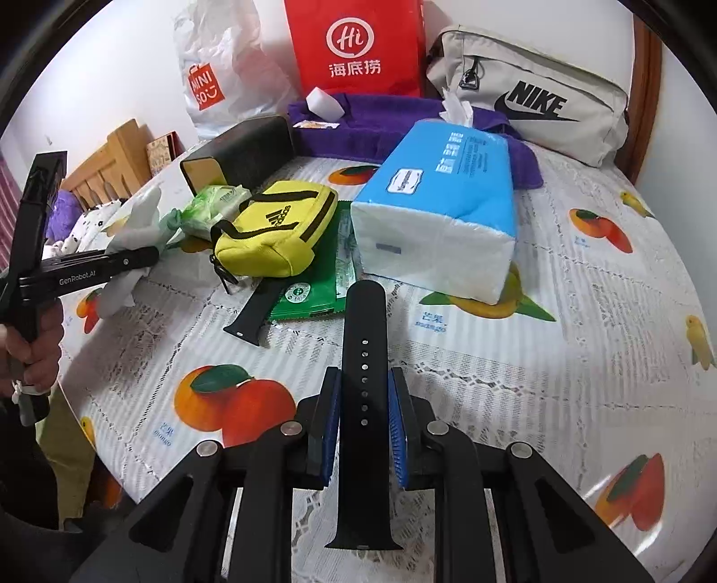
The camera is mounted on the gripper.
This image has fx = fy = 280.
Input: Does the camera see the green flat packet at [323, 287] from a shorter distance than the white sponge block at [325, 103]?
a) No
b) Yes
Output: b
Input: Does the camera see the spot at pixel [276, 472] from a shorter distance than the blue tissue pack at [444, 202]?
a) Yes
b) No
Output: a
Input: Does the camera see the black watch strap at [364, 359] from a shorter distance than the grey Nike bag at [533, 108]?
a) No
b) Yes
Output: b
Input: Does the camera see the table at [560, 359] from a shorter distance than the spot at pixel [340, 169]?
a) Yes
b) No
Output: a
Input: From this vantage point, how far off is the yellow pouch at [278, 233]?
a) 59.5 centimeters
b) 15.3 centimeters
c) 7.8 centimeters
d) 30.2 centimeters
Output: b
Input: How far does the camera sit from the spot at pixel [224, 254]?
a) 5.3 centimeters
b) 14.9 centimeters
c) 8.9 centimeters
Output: b
